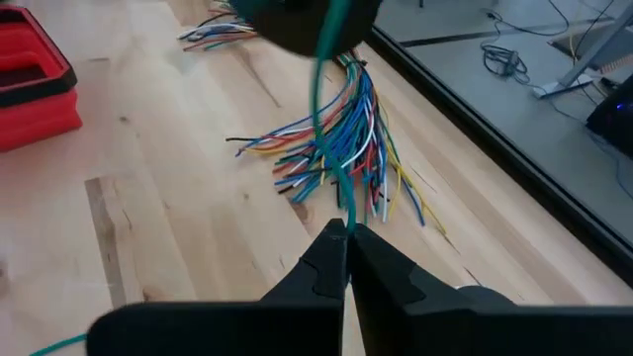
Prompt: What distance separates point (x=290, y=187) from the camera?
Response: 26.3cm

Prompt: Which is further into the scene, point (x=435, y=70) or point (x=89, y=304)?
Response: point (x=435, y=70)

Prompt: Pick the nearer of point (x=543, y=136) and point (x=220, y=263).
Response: point (x=220, y=263)

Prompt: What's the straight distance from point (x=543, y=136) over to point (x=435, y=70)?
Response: 72.7cm

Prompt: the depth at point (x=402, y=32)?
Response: 226.7cm

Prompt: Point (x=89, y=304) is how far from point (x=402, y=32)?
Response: 247.7cm

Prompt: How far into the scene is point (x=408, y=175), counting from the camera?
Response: 30.1cm

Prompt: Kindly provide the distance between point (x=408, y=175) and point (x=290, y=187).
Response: 11.5cm

